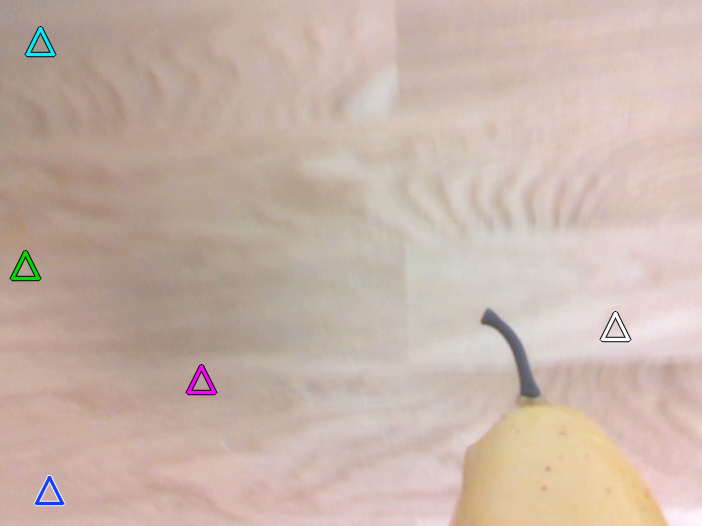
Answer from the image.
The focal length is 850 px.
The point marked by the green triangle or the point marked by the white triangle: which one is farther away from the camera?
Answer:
Probably the point marked by the green triangle.
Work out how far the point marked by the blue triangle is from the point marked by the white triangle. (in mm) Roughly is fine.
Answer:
It's about 239 millimetres.
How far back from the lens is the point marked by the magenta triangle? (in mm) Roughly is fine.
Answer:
338 millimetres or so.
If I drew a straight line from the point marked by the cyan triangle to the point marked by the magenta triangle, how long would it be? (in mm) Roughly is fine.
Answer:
Best guess: 149 millimetres.
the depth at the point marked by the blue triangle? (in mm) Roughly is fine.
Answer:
I'd say 360 millimetres.
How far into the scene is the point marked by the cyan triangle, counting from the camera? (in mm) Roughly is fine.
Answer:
Approximately 347 millimetres.
